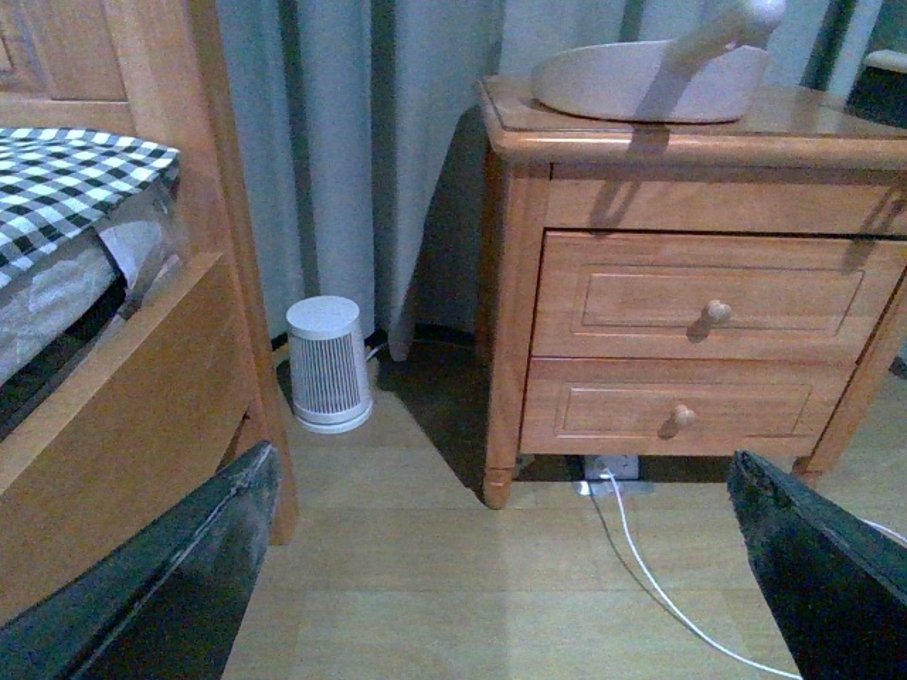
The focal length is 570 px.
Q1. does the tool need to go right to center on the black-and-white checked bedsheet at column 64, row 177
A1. no

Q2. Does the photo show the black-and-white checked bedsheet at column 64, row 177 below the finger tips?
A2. no

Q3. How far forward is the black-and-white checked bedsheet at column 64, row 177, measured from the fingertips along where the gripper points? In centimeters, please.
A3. 29.4 cm

